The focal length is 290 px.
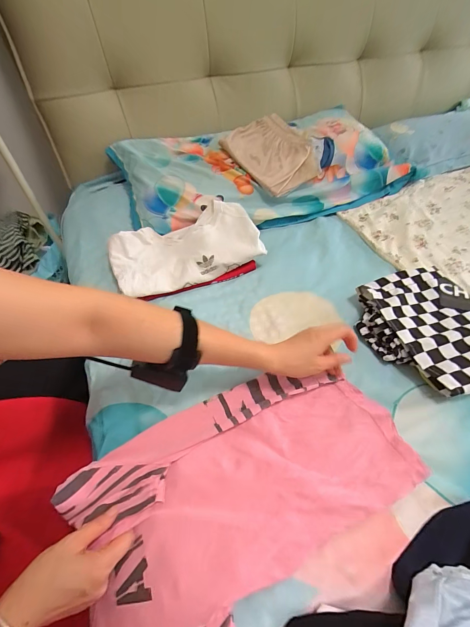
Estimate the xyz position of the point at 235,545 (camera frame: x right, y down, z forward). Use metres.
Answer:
(0.001, 0.246, 0.307)

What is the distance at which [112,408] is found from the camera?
0.438 meters

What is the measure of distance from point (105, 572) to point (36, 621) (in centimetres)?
5.9

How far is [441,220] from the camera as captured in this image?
0.720 metres

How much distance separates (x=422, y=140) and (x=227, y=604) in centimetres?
123.6

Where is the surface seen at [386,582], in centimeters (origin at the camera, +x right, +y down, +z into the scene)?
(15.3, 27.1, 29.0)

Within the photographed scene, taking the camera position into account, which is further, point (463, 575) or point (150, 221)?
point (150, 221)

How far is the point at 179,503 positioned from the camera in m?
0.341

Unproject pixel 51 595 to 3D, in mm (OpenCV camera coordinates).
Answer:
(-170, 262, 267)

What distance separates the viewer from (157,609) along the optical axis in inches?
11.34

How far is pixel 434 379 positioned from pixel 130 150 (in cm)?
86.2

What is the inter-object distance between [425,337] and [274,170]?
525mm

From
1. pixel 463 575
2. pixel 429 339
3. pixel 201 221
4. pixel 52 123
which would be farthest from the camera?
pixel 52 123

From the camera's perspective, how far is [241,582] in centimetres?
28.5

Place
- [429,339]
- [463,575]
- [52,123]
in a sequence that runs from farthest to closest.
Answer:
[52,123]
[429,339]
[463,575]

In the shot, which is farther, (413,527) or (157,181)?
(157,181)

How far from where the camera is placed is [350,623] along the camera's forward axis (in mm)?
261

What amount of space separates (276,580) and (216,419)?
0.567 ft

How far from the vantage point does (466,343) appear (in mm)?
433

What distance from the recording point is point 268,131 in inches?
30.17

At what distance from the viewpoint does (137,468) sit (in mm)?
358

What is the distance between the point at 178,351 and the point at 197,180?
1.833ft

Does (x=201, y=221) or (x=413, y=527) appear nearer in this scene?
(x=413, y=527)
